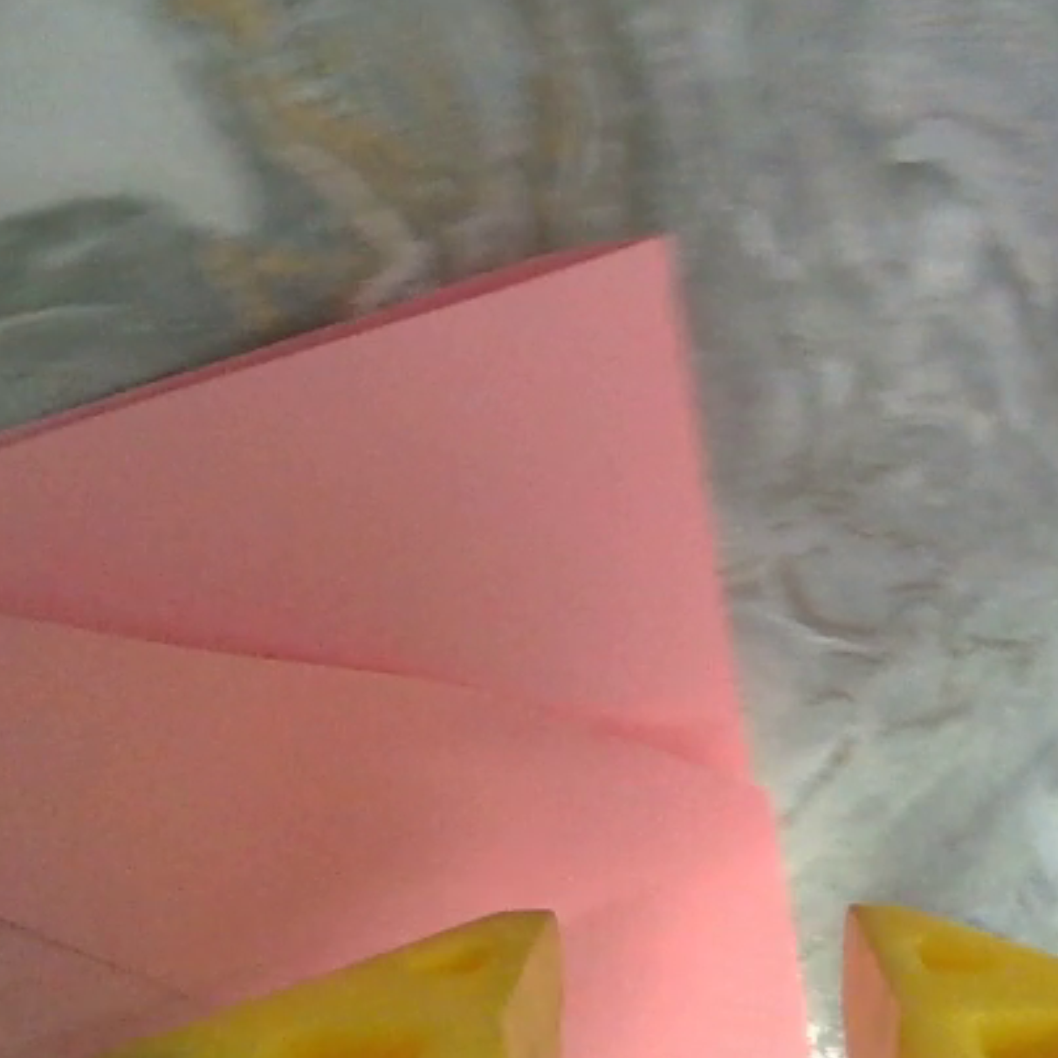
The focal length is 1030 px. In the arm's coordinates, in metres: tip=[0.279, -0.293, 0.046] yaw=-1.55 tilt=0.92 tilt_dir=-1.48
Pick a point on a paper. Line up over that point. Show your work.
Paper: at (284, 666)
Spot straight below the gripper: (469, 838)
Gap right in the image: about -0.017 m
Gap up in the image: about 0.028 m
Image right, in the arm's axes = (cos(yaw), sin(yaw)) = (cos(-1.55), sin(-1.55)) = (0.021, -1.000)
Image up, in the arm's axes = (-sin(yaw), cos(yaw)) = (1.000, 0.021)
Move = gap right * image right + gap up * image up = -0.017 * (0.021, -1.000) + 0.028 * (1.000, 0.021) = (0.028, 0.018) m
Target = tip + move = (0.279, -0.293) + (0.028, 0.018) = (0.307, -0.275) m
Length of the move = sqrt(0.028^2 + 0.018^2) = 0.033 m
Lined up before the move (within 0.02 m)? 0.033 >= 0.02, so no
